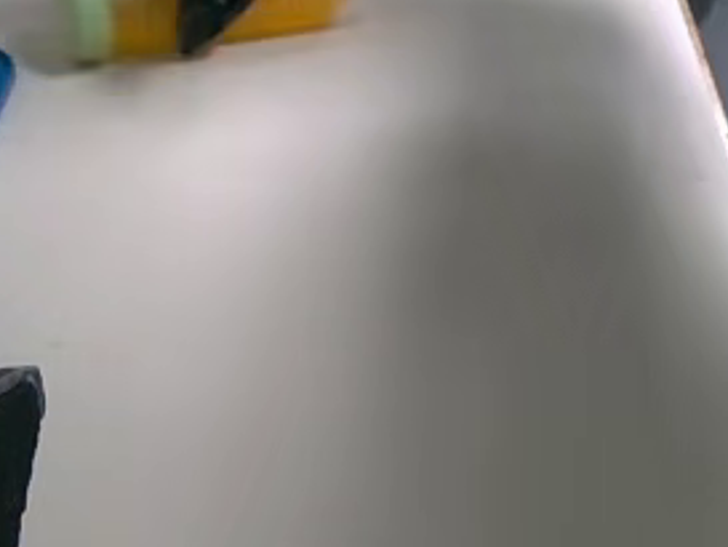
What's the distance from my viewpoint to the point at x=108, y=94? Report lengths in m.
~0.355 metres
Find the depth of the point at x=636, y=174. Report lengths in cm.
~35.1 centimetres
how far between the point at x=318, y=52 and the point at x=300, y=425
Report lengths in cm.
~18.3 centimetres
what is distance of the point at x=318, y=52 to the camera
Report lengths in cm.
~39.0 centimetres
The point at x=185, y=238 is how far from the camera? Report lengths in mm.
~301 millimetres
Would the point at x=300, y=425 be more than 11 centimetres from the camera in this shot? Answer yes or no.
Yes
